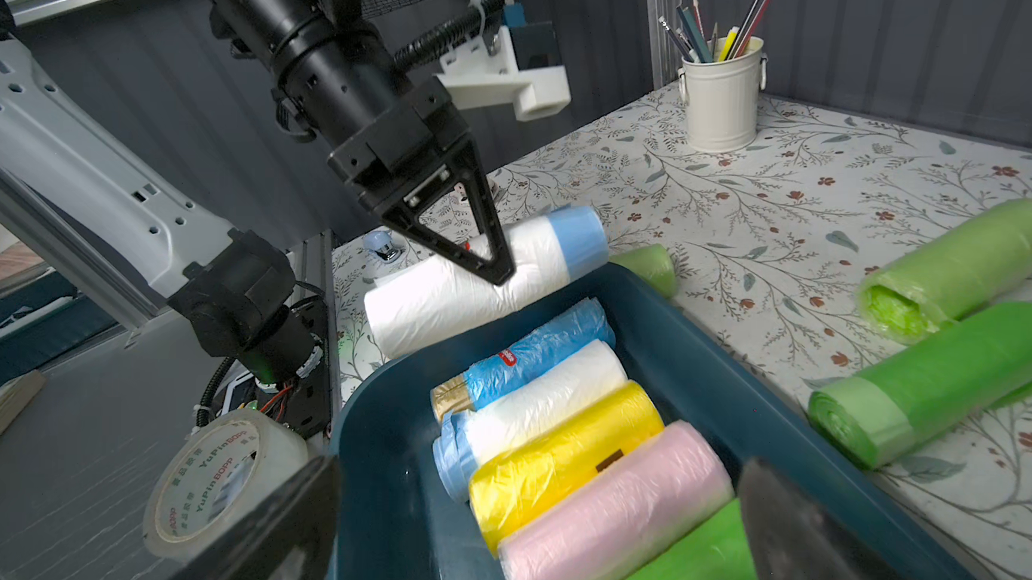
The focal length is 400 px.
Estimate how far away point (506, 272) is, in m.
0.23
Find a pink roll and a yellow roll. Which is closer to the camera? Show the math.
Pink roll: at (666, 486), depth ≈ 21.7 cm
Yellow roll: at (531, 476), depth ≈ 24.2 cm
Depths: 21.7 < 24.2
Closer to the camera: pink roll
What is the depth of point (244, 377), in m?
0.45
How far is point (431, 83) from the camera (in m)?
0.19
